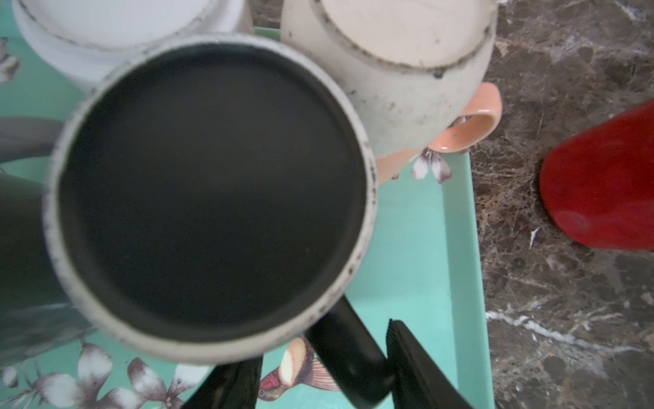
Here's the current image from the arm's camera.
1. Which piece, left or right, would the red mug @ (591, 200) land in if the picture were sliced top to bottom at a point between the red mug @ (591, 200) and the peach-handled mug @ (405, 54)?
right
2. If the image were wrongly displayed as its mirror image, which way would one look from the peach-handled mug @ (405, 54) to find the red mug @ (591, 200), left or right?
left
